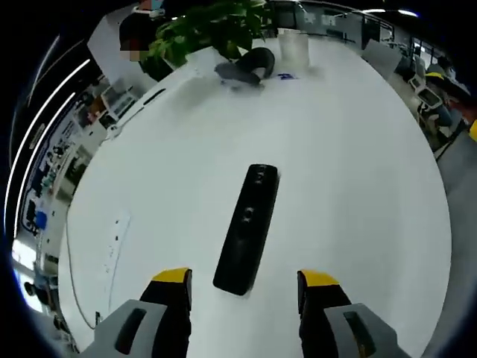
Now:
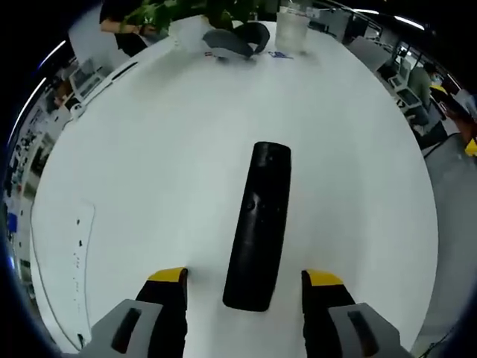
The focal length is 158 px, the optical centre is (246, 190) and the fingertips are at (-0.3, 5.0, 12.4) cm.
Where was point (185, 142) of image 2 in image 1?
[203, 161]
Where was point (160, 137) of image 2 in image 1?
[184, 157]
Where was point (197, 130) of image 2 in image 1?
[212, 151]
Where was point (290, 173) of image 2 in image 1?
[277, 187]
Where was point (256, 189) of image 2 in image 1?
[251, 202]
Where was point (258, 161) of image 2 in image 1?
[255, 179]
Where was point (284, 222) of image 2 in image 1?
[266, 228]
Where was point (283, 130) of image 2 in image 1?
[283, 148]
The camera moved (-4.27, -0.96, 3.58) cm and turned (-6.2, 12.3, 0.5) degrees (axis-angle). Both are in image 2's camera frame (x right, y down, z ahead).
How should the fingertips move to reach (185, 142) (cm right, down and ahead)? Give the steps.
Same point in image 1: (203, 161)
Lens distortion: too large to triangulate
Depth by eye ~ 17.9 cm
Right of the camera ~ -7.5 cm
Down from the camera ~ -6.0 cm
Offset = (right, down, depth) - fingertips = (-7.5, -6.0, 17.9) - (-0.3, 5.0, 12.4) = (-7.2, -11.0, 5.5) cm
Would closing now pinch that exact spot? no
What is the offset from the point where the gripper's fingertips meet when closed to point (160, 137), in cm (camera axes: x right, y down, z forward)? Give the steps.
Same point in image 1: (184, 157)
Lens distortion: too large to triangulate
Depth by eye ~ 18.3 cm
Right of the camera ~ -11.7 cm
Down from the camera ~ -7.2 cm
Offset = (right, down, depth) - fingertips = (-11.7, -7.2, 18.3) - (-0.3, 5.0, 12.4) = (-11.4, -12.2, 5.9) cm
Would closing now pinch that exact spot? no
